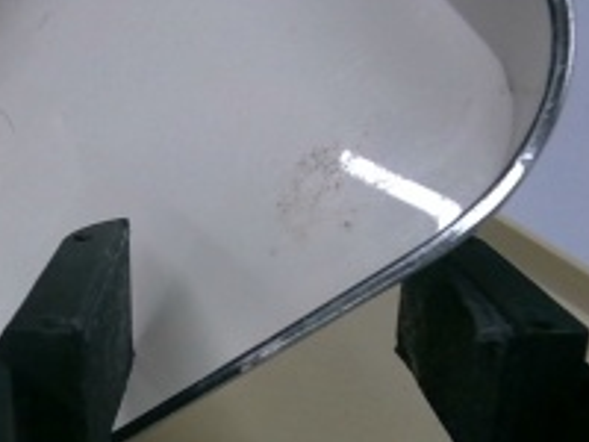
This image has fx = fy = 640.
[request] Along the viewing direction, how far away is the surface at (22,387)?
[reply] ~7.0 cm.
[request] what is distance of the surface at (484,148) to the camera
[reply] ~9.2 cm.
[request] Estimate depth: the surface at (337,190).
[reply] ~10.1 cm.
[request] Range to the surface at (319,104)?
[reply] ~11.3 cm.
[request] how far away is the surface at (119,316) from the camera in this shot
[reply] ~9.0 cm.
[request] Who's closer to the camera, the surface at (298,216) or the surface at (234,437)?
[reply] The surface at (298,216).
